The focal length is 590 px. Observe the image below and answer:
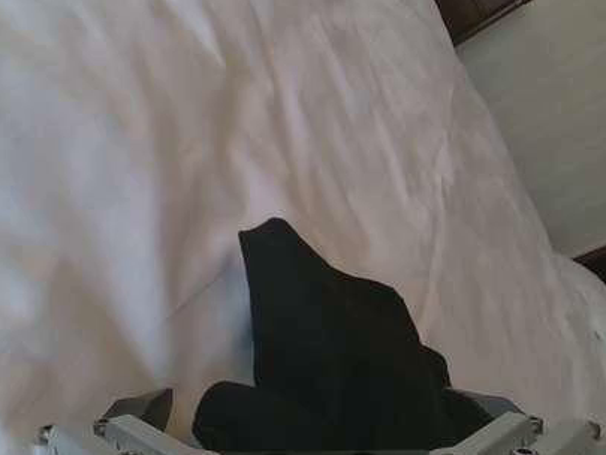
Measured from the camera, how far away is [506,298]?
2.257ft

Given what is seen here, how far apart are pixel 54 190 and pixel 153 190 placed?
44 millimetres

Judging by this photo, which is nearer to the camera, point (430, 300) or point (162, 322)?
point (162, 322)

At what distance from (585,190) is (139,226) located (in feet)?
11.940

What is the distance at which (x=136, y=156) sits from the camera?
0.230 metres

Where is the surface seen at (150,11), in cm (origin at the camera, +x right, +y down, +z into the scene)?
(-7.6, -10.7, 29.6)

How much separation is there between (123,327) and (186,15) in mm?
206

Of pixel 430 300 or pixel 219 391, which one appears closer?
pixel 219 391

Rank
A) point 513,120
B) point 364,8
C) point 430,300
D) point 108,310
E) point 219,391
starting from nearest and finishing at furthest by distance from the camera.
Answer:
1. point 108,310
2. point 219,391
3. point 430,300
4. point 364,8
5. point 513,120

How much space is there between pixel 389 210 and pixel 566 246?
137.66 inches

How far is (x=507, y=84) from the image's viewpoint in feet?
10.767

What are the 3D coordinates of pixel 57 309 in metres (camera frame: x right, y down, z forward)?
(-0.076, 0.025, 0.177)

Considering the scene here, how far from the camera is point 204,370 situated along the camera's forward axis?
216 mm

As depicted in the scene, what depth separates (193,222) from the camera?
9.55 inches

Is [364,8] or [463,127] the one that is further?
[463,127]

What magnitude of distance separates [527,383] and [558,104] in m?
3.017

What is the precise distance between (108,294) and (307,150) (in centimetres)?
22.3

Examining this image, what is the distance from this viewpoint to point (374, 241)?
0.409m

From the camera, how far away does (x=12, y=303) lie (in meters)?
0.167

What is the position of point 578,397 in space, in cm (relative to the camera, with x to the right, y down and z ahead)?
(37.1, 23.0, 79.7)

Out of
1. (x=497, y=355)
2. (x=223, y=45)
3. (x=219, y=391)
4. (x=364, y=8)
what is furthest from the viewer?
(x=364, y=8)

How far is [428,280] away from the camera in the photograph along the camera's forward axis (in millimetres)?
442

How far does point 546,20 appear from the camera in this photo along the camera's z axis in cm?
310.5
